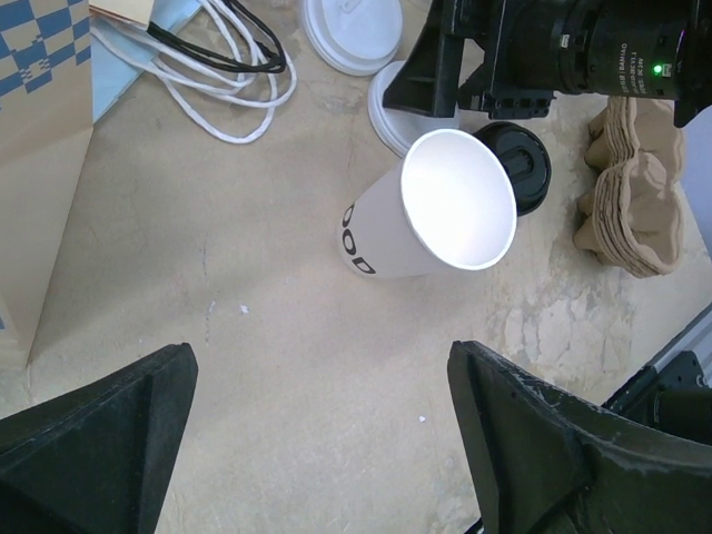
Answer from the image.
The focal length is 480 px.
From the camera's viewpoint, should the brown cup carrier seen at (617, 206) be moved right or left to close the sideways gap to the white paper cup seen at (428, 223)?
=> Left.
In a camera frame with z pointing forward, is the z-offset from the brown cup carrier seen at (617, 206) to the white paper cup seen at (428, 223) negative or positive?
=> Negative.
Suppose a cable pulls the black lid seen at (513, 144) and the white paper cup seen at (428, 223) toward the lens at the same speed. Does the white paper cup seen at (428, 223) arrive first?
=> Yes.
Would pulling the brown cup carrier seen at (617, 206) toward the white paper cup seen at (428, 223) mean dragging it to the right in the image?
=> No.
Does nudging the black lid seen at (513, 144) toward the right edge of the picture mean closing in on the white lid seen at (353, 27) sideways?
=> No.
If the image is revealed gradually from the bottom up, which of the black lid seen at (513, 144) or the white lid seen at (353, 27) appears first?
=> The black lid.
